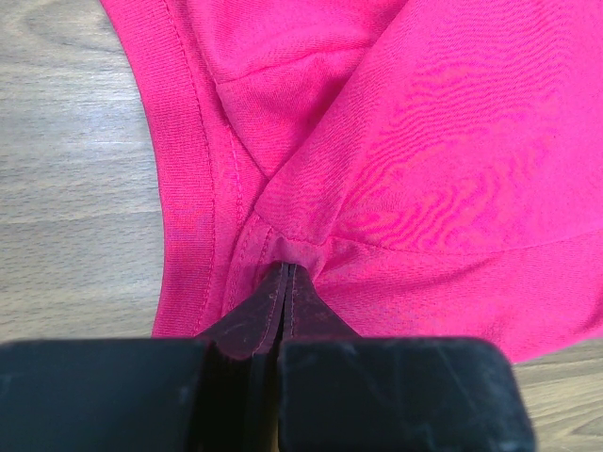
> Looking at this photo, would you say the point at <250, 372> is nearer to the camera than the point at <191, 133>? Yes or no?
yes
> Straight-line distance, the point at <60, 85> to the point at <333, 154> (centimeters)?
~9.6cm
> Please report the distance between the lens and the point at <333, 154>. Measure in centimeters.
~13.3cm
> Work out how far the point at <436, 264> is from the camera's viewpoint. Measure in centimeters.
~15.7cm
> Where along the depth axis is the point at <60, 85>, counting from the camera (centimeters)?
~12.4cm
> What's the distance between the point at <250, 372> and the point at <562, 115> (centimeters)?
~17.3cm
